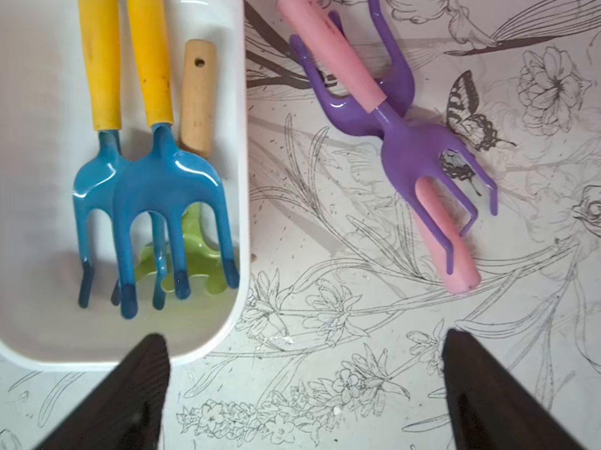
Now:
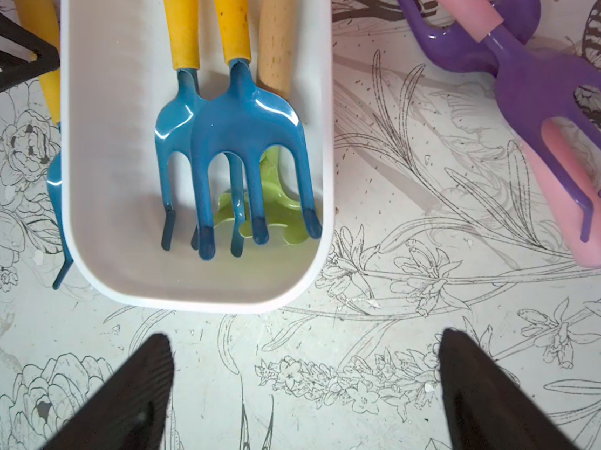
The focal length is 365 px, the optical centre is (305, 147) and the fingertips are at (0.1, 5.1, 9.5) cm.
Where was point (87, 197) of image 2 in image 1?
out of view
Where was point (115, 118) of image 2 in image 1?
[29, 176]
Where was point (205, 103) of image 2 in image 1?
[129, 164]
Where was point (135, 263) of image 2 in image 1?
[47, 325]
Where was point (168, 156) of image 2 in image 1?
[87, 213]
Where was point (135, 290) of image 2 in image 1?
[46, 354]
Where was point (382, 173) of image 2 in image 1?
[294, 222]
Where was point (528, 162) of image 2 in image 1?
[410, 209]
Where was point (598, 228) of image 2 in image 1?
[459, 262]
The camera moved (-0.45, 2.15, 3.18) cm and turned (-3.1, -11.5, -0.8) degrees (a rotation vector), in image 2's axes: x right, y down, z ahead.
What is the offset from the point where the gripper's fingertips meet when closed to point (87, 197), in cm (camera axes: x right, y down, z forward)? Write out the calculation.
In image 1: out of view, so can't triangulate
Estimated depth ≈ 22.7 cm
Right of the camera ≈ -13.6 cm
Down from the camera ≈ 2.9 cm
From the fingertips = (right, down, depth) - fingertips = (-13.6, 2.9, 22.7) - (0.1, 5.1, 9.5) = (-13.7, -2.2, 13.2) cm
Would closing now pinch that exact spot? no
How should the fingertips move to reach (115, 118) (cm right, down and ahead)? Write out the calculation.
In image 1: (29, 176)
Lens distortion: small, but non-square pixels can throw off triangulation
Estimated depth ≈ 25.2 cm
Right of the camera = (x - centre x) * depth / focal length = (115 - 305) * 25.2 / 365 = -13.1 cm
Down from the camera = (y - centre y) * depth / focal length = (118 - 147) * 25.2 / 365 = -2.0 cm
From the fingertips = (right, down, depth) - fingertips = (-13.1, -2.0, 25.2) - (0.1, 5.1, 9.5) = (-13.2, -7.1, 15.7) cm
Would closing now pinch that exact spot? no
